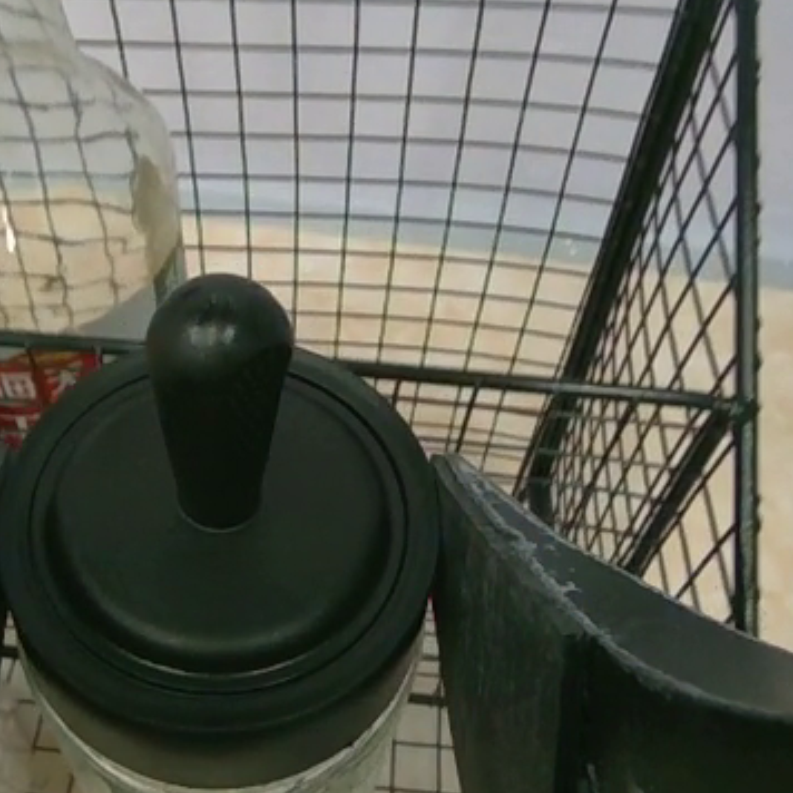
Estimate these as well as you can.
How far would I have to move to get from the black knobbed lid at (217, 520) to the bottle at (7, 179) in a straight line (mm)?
76 mm

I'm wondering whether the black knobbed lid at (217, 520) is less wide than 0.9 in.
no

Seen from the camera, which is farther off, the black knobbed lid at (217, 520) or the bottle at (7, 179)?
the bottle

